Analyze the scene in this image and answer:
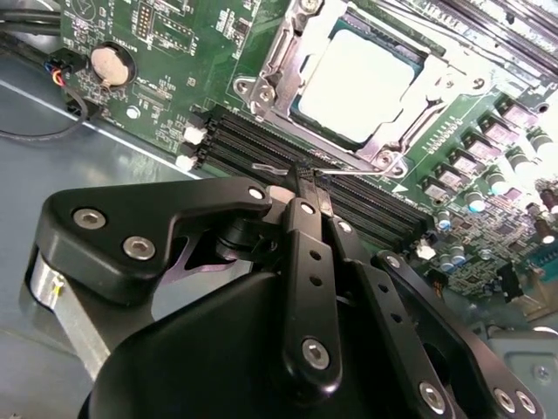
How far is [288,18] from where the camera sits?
146 mm

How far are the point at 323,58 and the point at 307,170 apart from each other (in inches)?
1.94

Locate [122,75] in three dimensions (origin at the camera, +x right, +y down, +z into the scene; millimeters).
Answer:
(-81, -69, 179)

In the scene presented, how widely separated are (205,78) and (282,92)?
42mm

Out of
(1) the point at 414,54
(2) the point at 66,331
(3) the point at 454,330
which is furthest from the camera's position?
(1) the point at 414,54

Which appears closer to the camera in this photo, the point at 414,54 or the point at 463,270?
the point at 414,54

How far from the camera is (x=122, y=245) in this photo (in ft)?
0.229

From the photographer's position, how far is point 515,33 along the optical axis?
0.444 ft

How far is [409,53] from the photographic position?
0.145 meters

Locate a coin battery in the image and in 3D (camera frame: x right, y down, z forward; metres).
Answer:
(109, 64), at (-0.086, -0.074, 0.176)

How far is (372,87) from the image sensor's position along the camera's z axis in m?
0.155

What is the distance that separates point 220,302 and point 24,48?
0.730 feet

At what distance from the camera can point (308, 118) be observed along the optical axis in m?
0.174

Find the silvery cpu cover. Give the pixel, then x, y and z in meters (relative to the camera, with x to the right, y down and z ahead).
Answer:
(283, 57), at (0.003, -0.068, 0.156)

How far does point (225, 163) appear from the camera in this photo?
0.672ft

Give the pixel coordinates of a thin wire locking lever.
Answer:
(353, 171)

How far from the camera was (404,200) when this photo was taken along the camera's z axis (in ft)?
0.658

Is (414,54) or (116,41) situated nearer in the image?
(414,54)

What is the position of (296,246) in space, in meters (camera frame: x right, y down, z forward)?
(0.005, 0.010, 0.092)

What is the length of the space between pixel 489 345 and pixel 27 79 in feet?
1.010
